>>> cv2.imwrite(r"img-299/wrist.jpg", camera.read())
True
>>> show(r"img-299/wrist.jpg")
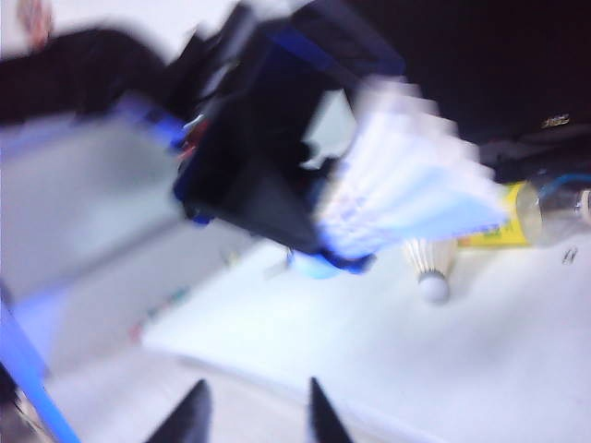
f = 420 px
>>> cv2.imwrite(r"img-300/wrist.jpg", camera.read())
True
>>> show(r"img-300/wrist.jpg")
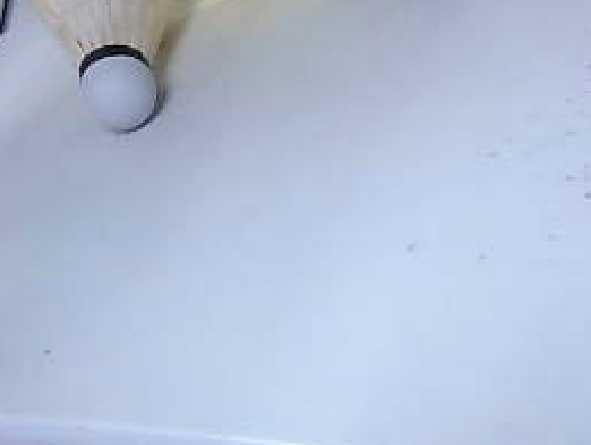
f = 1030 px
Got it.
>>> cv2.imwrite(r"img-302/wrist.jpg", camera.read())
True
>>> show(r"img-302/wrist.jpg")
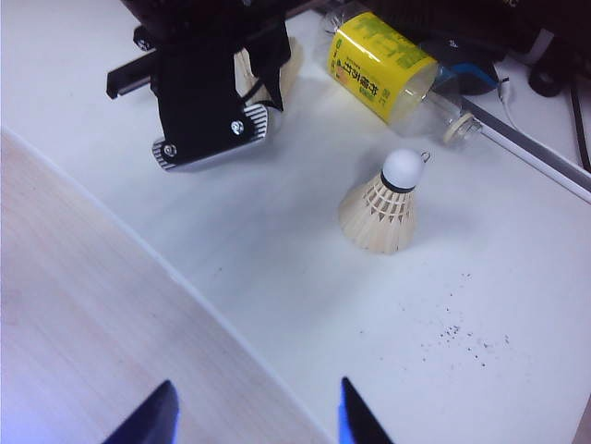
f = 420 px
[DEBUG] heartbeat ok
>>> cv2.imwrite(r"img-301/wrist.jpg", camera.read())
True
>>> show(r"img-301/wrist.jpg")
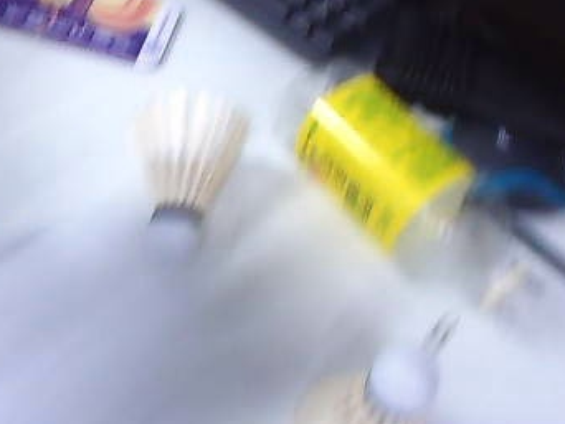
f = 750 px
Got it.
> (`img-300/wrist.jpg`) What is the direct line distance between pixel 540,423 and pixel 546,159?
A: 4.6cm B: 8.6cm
B
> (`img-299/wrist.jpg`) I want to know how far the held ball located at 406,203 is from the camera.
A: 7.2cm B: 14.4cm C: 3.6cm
B
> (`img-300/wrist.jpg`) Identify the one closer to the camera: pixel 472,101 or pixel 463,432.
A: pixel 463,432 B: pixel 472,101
A
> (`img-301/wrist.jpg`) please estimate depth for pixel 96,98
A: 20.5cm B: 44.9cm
B
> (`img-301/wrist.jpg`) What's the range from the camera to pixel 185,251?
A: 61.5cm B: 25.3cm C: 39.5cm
C
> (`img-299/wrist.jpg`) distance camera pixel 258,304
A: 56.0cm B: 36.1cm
A
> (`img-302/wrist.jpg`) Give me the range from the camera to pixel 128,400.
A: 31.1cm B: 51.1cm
A
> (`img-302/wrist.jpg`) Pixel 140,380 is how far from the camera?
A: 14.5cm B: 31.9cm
B
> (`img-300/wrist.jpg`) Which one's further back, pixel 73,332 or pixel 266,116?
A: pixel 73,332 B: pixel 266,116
B
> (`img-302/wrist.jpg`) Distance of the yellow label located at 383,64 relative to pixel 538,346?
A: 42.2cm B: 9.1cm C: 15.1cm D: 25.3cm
D
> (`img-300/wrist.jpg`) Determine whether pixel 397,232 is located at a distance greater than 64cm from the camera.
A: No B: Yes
A
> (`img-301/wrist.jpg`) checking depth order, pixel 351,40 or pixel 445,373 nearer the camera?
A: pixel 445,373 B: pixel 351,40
A
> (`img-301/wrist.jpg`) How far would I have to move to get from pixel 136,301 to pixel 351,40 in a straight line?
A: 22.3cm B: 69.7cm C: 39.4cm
A
